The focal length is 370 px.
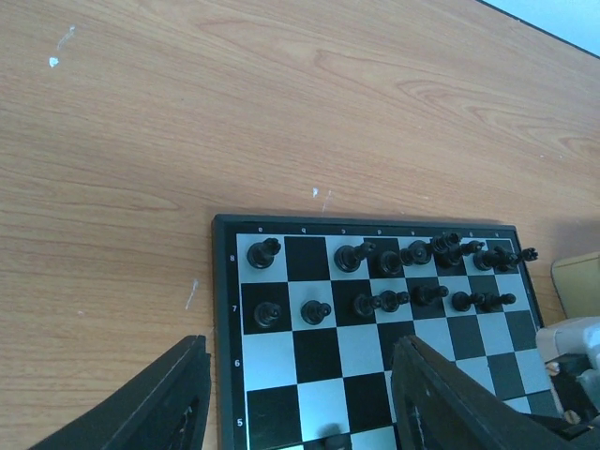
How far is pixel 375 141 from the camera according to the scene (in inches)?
13.21

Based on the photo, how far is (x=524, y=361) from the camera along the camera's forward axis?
29.3 centimetres

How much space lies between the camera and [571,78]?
1.697ft

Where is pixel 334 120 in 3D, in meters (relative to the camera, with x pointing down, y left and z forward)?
(-0.094, -0.033, 0.326)

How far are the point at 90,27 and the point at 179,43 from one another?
2.50 inches

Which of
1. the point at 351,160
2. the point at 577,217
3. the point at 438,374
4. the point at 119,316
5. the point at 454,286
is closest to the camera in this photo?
the point at 438,374

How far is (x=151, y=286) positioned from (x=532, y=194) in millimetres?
392

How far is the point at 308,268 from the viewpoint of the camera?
0.251 metres

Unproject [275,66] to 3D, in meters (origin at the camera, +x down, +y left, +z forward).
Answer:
(-0.141, 0.019, 0.322)

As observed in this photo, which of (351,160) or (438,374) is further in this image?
(351,160)

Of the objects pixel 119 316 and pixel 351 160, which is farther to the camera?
pixel 351 160

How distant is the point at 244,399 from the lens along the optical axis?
0.209 meters

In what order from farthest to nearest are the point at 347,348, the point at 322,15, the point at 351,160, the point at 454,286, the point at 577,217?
the point at 577,217
the point at 322,15
the point at 351,160
the point at 454,286
the point at 347,348

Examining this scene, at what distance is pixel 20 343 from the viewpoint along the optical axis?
19.3 centimetres

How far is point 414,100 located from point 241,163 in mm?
207

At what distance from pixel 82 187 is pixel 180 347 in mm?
191

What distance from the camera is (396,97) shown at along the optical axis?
0.366 metres

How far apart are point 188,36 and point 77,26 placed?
3.15 inches

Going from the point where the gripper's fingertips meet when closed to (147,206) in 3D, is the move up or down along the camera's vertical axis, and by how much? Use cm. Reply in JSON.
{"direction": "up", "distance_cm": 4.8}

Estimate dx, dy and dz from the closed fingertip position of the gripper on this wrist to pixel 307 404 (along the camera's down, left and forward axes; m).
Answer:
(0.073, -0.005, 0.126)

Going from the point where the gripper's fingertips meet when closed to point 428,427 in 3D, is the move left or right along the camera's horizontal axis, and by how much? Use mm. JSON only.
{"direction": "right", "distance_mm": 25}

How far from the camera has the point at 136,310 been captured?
0.219m

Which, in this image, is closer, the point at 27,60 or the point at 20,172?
the point at 20,172

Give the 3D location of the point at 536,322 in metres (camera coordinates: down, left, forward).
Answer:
(0.084, -0.207, 0.313)

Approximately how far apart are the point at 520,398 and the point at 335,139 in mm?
254

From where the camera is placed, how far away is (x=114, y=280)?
0.720 ft

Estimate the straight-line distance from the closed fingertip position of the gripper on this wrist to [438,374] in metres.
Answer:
0.037
